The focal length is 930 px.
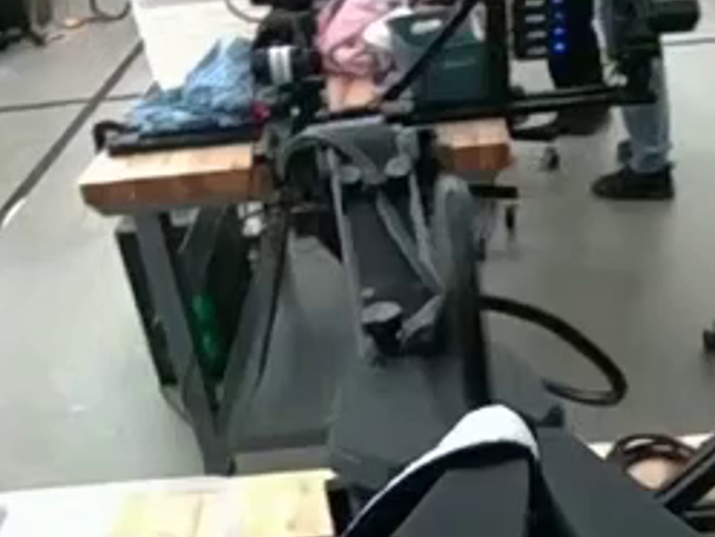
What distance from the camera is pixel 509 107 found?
1.715 meters

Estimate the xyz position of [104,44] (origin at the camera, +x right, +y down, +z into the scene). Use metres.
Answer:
(-1.288, -1.147, 4.992)

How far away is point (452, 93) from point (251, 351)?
82.7 centimetres

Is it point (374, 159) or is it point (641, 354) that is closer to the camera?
point (374, 159)

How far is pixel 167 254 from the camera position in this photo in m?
1.688

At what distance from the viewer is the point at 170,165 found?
5.372 ft

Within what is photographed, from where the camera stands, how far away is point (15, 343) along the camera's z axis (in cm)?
272.1

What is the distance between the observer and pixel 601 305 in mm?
2759

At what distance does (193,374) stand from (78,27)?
155.94 inches

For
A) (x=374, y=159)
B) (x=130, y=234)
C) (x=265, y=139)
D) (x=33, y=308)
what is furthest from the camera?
(x=33, y=308)

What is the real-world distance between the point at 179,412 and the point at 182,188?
0.885 metres

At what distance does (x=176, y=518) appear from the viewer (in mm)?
821

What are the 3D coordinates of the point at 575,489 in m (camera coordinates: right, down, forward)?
(0.021, 0.021, 0.086)

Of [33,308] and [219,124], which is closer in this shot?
[219,124]

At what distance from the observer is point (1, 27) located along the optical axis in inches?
194.76

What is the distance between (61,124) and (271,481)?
3558mm

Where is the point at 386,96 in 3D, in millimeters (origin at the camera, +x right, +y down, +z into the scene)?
(55, -306, 1689)

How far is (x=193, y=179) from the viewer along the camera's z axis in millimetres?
1590

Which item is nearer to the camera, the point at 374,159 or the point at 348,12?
the point at 374,159

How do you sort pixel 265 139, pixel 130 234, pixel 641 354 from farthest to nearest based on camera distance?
pixel 641 354 → pixel 130 234 → pixel 265 139

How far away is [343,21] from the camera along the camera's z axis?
1.767 metres

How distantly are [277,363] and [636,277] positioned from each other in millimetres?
1232

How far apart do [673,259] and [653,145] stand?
62.0 centimetres
